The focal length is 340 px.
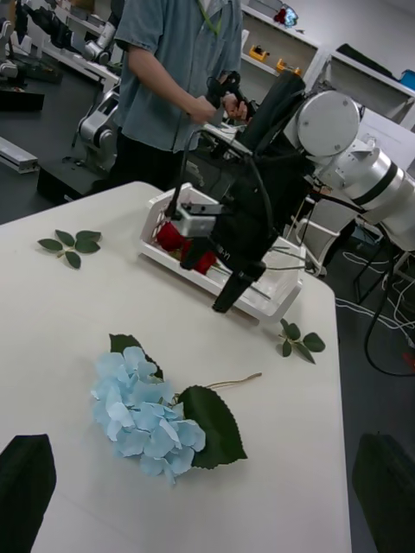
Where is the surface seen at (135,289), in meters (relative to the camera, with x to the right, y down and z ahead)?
(-0.136, 0.024, 0.657)

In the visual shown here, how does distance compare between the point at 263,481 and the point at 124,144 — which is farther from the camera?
the point at 124,144

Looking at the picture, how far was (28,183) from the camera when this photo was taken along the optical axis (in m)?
2.353

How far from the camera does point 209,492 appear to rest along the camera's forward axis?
0.403m

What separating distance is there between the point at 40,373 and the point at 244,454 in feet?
0.899

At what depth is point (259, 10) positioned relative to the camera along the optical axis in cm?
437.0

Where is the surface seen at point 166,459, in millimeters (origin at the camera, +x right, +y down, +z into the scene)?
(-44, 206, 380)

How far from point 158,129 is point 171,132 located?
0.177 feet

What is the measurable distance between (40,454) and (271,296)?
2.469 ft

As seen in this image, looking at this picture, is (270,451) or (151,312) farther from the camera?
(151,312)

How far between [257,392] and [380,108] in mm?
5306

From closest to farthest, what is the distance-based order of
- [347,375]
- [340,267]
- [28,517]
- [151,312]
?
[28,517] < [151,312] < [347,375] < [340,267]

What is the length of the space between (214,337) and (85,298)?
0.802 ft

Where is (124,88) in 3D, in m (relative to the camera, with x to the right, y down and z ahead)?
(-0.295, -0.690, 1.231)

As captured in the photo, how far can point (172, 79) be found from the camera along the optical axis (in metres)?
1.155

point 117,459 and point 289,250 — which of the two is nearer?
point 117,459

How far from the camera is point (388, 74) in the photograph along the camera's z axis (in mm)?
4425

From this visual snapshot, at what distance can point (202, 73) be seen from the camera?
4.128 feet

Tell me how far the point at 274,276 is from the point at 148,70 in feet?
2.677

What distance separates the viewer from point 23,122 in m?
3.230

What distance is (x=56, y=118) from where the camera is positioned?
12.118 ft

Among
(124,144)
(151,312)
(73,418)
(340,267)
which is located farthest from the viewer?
(340,267)

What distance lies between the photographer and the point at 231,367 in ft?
1.943
